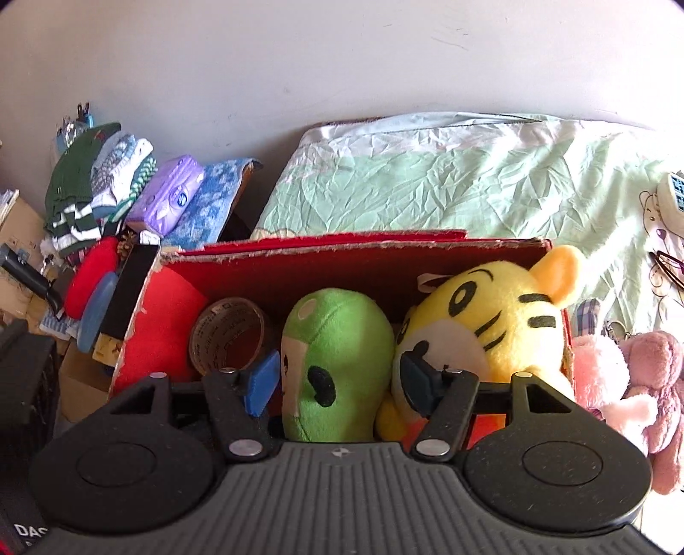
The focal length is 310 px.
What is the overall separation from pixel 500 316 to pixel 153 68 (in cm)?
72.7

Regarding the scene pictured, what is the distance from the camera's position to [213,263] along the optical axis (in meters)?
0.23

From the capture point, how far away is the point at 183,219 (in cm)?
51.3

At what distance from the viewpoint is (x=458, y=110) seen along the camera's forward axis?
450 millimetres

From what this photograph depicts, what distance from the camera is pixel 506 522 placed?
0.115 feet

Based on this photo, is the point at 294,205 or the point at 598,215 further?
the point at 294,205

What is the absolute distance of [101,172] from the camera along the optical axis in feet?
1.50

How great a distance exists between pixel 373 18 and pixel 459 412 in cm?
50.2

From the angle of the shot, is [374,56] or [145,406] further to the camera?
[374,56]

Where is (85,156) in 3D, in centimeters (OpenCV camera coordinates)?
(-49.7, -23.5, 43.7)

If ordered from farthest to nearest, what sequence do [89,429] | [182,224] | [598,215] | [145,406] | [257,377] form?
[182,224]
[598,215]
[257,377]
[145,406]
[89,429]

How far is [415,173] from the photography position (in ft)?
1.31

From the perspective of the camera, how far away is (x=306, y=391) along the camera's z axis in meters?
0.17

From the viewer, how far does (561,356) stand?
4.77 inches

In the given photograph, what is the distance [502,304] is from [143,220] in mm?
530

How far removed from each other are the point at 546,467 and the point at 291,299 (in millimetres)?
238

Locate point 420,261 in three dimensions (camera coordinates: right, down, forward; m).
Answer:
(0.049, -0.010, 0.193)

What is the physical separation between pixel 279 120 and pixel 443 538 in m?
0.64

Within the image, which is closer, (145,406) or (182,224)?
(145,406)

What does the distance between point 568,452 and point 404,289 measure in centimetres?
18.0

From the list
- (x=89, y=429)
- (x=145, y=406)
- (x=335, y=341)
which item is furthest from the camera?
(x=335, y=341)

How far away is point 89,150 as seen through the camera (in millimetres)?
441

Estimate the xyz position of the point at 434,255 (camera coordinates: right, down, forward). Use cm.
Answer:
(5.6, -1.3, 18.6)
